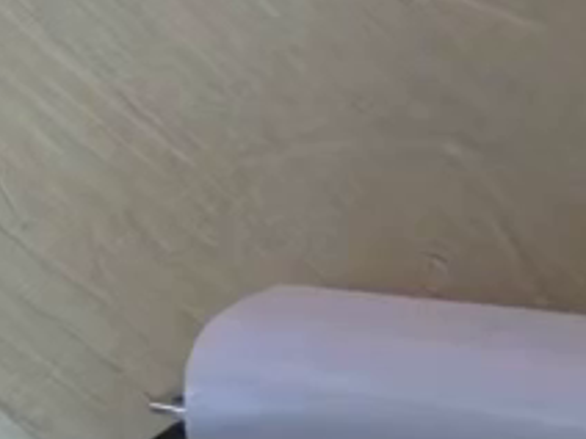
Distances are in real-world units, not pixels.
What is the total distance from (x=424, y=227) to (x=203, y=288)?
0.095 ft

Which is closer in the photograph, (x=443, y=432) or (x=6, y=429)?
(x=443, y=432)

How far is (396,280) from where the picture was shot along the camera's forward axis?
10.9cm

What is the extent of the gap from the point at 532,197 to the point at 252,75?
0.036m

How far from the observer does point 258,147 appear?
4.33 inches

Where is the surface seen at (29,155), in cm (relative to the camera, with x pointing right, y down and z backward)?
(-3.3, -0.8, -11.6)

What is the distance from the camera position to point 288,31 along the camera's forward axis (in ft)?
0.351

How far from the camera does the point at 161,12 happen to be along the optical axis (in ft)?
0.360

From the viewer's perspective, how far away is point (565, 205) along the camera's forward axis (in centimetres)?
10.4

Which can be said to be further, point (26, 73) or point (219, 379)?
point (26, 73)

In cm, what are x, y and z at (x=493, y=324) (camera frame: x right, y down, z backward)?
(2.1, 1.1, -9.2)

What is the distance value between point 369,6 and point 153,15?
2.6 centimetres

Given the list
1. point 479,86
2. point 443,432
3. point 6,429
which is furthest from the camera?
point 6,429

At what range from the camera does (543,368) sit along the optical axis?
0.264 feet

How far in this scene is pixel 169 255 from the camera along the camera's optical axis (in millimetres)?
115

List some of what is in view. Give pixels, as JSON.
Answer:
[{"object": "metal prong", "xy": [172, 407]}]

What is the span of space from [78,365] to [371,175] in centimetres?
4.7

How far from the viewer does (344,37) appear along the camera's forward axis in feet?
0.347
